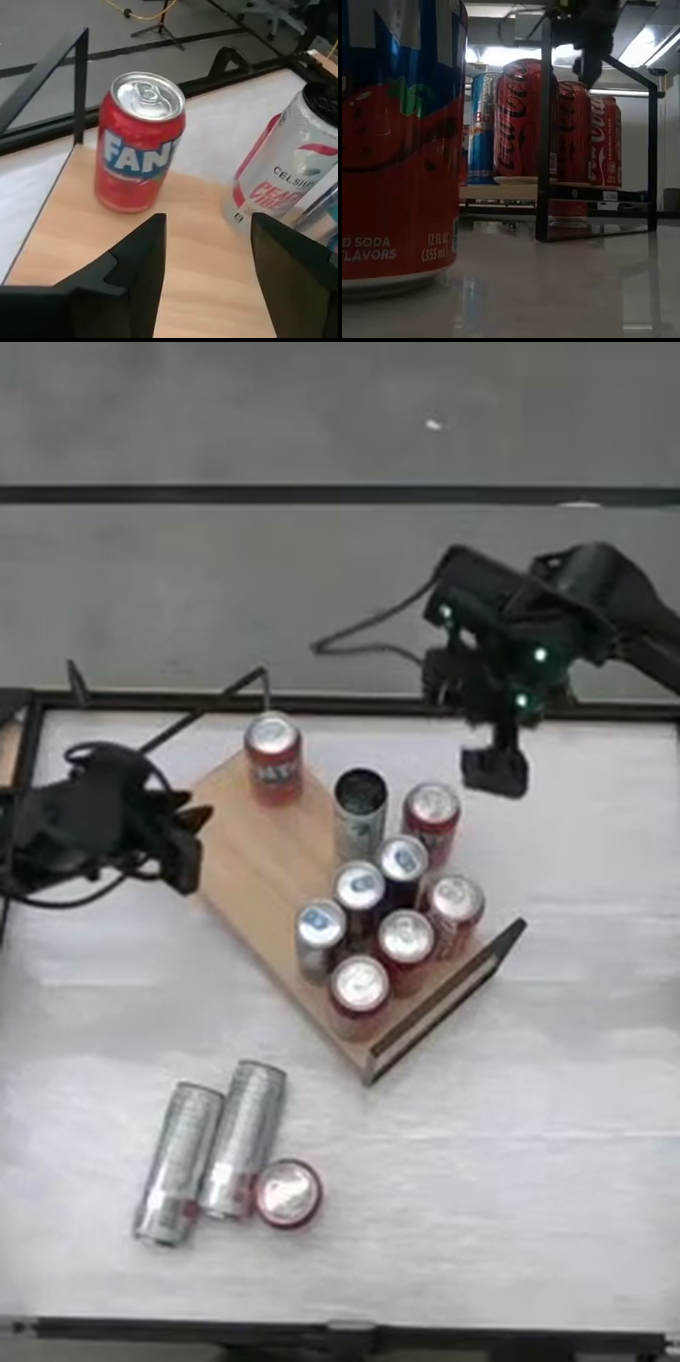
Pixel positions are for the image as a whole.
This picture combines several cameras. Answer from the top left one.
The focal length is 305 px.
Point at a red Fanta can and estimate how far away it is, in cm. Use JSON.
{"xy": [141, 142], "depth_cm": 21.3}
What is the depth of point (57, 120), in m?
0.384
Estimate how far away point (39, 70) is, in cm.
18.4
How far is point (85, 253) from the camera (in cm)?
25.5
